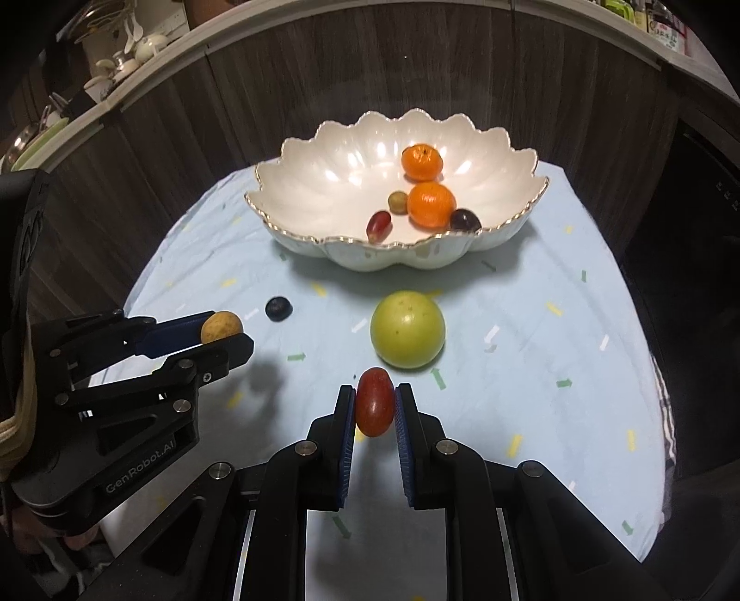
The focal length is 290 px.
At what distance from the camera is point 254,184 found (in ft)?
1.215

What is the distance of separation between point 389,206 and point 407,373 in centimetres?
17.0

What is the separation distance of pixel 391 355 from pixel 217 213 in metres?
0.332

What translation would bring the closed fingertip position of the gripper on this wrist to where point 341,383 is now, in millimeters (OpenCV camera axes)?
(-23, 7, 57)

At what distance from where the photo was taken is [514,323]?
19.2 centimetres

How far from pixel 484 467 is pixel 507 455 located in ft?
0.337

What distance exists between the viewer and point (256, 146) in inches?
20.75

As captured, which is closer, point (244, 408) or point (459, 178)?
point (244, 408)

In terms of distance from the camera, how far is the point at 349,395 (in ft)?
0.359

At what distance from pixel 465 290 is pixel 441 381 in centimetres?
7.8

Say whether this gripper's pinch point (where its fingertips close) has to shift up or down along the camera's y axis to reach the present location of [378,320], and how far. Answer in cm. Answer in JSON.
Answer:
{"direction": "up", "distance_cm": 3.6}

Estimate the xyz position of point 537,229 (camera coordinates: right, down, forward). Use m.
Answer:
(0.164, -0.090, 0.243)

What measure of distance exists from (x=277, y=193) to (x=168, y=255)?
0.182 m

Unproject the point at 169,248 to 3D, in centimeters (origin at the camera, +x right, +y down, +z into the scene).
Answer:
(-27.8, -9.6, 30.8)

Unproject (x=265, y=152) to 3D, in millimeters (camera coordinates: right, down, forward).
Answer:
(-250, -381, 542)

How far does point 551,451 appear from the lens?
0.448ft

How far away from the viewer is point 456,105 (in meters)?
0.412

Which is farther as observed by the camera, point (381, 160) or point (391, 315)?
point (381, 160)

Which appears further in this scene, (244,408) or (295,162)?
(295,162)

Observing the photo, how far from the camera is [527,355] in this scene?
17.6cm

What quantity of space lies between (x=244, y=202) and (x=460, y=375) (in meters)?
0.347

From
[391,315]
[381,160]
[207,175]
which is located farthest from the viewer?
[207,175]

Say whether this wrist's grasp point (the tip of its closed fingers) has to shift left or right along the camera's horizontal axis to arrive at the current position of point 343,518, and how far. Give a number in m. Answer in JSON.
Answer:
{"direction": "left", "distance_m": 0.019}

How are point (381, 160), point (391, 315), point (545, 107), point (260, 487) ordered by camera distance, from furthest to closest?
point (545, 107), point (381, 160), point (391, 315), point (260, 487)

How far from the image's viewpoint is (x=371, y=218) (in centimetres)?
24.9

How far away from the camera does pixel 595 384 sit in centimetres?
15.2

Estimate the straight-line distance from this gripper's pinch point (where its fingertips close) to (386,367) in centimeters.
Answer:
6.1
